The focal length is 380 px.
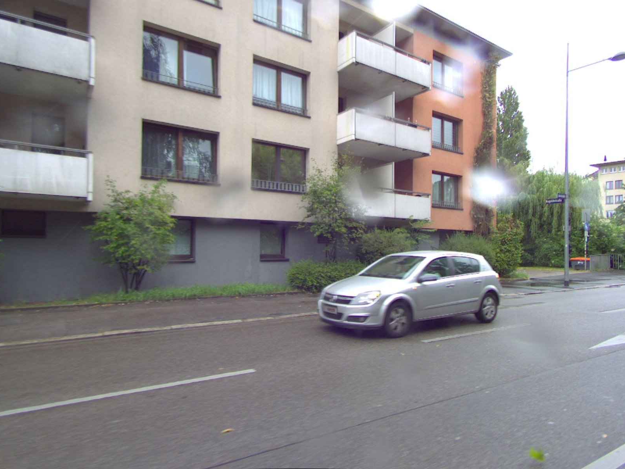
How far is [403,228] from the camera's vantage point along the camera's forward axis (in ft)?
50.2

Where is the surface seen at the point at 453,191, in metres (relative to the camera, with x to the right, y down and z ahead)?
(7.25, -2.14, 20.05)

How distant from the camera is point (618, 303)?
415 inches

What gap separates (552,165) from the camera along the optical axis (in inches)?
1192

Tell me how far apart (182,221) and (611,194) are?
296 ft

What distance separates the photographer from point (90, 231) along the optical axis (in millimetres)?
9950

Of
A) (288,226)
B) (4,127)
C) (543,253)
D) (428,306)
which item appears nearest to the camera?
(428,306)

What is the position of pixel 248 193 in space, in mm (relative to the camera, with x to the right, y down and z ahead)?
(-2149, -1317, 12885)

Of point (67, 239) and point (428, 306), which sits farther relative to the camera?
point (67, 239)

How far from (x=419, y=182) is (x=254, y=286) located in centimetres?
995

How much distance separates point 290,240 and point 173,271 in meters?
4.40

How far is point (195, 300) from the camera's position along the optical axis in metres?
9.96

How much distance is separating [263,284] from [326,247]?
412cm

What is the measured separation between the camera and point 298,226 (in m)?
14.4

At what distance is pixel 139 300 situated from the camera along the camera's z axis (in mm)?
9705

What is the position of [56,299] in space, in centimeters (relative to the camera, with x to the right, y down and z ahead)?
(-619, 151, 910)

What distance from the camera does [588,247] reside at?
88.2 ft

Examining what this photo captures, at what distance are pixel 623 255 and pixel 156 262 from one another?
29266 millimetres

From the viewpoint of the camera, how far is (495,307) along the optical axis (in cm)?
836

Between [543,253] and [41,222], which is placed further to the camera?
[543,253]

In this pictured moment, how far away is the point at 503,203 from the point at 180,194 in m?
26.6

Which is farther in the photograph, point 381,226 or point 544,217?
point 544,217

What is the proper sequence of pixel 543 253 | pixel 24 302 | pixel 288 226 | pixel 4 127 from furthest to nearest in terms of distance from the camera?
pixel 543 253 → pixel 288 226 → pixel 4 127 → pixel 24 302
